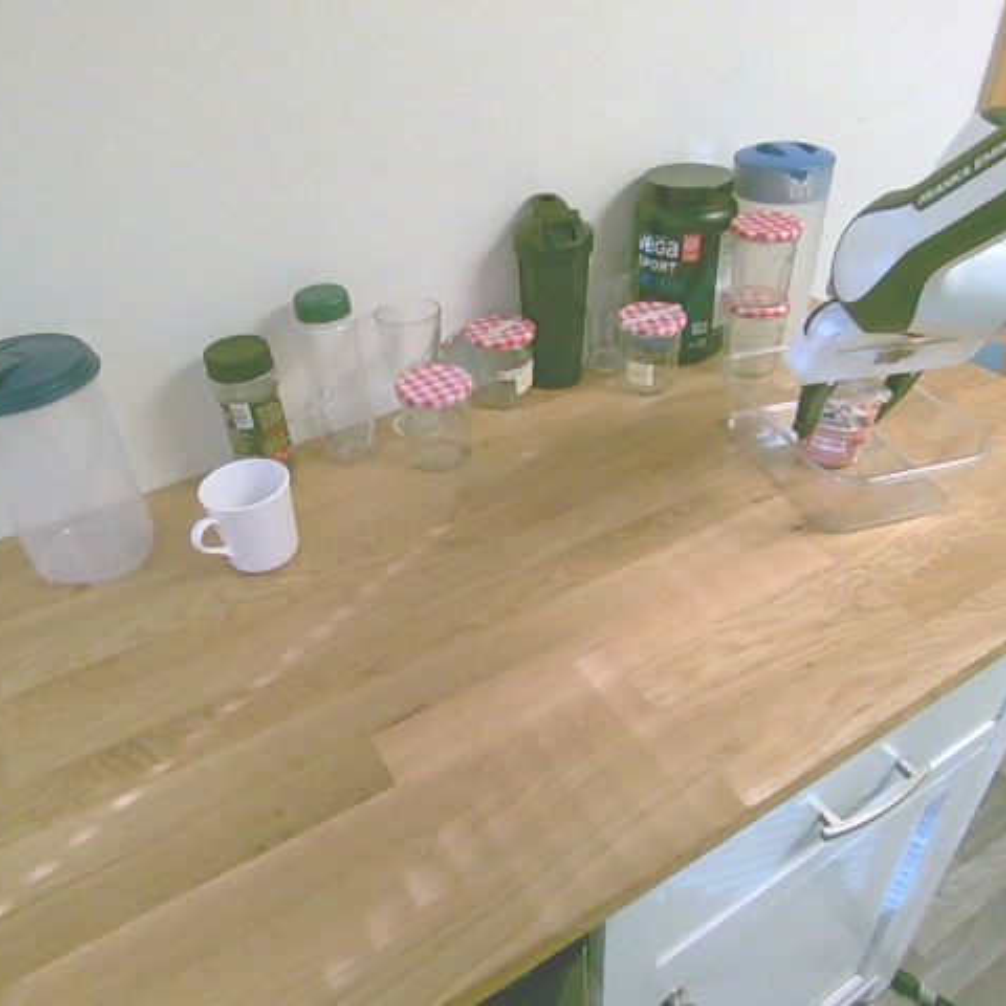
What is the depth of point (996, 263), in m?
0.57
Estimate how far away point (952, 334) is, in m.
0.61
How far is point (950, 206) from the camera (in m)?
0.52
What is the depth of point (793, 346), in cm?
76.7
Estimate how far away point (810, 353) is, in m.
0.75
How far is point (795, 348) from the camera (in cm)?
76.4
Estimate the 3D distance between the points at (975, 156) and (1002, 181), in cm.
3.2
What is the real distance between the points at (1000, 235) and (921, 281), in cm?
6.4
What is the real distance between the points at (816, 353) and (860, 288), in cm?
15.6
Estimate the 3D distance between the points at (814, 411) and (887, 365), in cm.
8.0
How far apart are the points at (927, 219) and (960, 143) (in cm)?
14.1
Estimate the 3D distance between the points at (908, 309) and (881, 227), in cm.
6.0
